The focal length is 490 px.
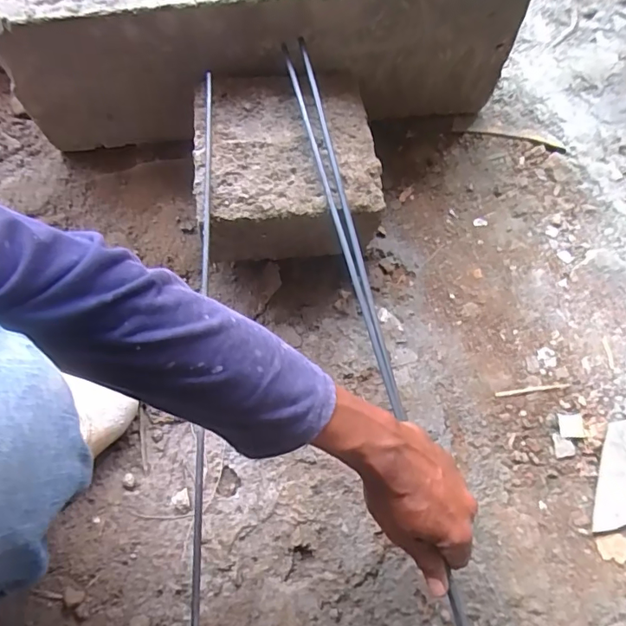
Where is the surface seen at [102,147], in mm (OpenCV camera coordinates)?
(-287, -226, 650)

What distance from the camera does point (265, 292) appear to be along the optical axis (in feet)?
1.998

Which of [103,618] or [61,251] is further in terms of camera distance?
[103,618]

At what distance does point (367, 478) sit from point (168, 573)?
0.874 ft

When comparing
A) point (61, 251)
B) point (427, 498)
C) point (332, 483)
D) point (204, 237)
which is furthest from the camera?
point (332, 483)

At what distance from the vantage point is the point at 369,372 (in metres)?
0.566

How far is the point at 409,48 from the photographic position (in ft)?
1.825

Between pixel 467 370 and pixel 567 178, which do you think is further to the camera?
pixel 567 178

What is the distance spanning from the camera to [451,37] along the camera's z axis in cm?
55.0

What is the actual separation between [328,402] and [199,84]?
0.404 metres

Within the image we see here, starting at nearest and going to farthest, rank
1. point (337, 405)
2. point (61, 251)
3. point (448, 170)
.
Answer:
point (61, 251) < point (337, 405) < point (448, 170)

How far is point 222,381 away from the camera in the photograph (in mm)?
298

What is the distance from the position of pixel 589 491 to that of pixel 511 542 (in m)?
0.104

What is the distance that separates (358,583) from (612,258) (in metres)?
0.465

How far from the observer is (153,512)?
0.536 m

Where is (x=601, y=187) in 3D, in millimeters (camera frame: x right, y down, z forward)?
(366, -161, 640)

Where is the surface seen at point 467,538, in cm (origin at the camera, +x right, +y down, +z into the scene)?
(12.1, 17.7, 40.8)

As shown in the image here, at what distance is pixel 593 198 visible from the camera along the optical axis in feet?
2.083

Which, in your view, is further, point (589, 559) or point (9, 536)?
point (589, 559)

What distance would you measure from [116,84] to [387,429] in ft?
1.539

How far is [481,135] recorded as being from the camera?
2.158 ft

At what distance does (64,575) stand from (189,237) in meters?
0.387

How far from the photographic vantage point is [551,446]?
548 mm
